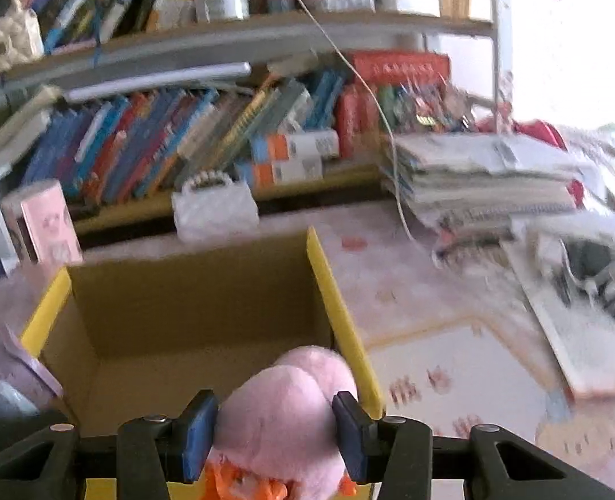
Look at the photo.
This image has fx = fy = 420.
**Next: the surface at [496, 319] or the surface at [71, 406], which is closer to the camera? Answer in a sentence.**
Weighing the surface at [496, 319] against the surface at [71, 406] for camera distance, the nearer is the surface at [71, 406].

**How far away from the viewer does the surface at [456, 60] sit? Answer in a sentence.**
The picture puts the surface at [456, 60] at a depth of 0.914m.

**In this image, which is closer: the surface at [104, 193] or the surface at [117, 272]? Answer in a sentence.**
Depth-wise, of the surface at [104, 193] and the surface at [117, 272], the nearer is the surface at [117, 272].

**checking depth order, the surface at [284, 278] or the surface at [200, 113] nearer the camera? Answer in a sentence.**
Between the surface at [284, 278] and the surface at [200, 113], the one more in the foreground is the surface at [284, 278].

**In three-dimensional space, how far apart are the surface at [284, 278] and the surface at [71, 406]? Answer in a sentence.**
The estimated distance from the surface at [71, 406] to the surface at [284, 278] is 0.231m.

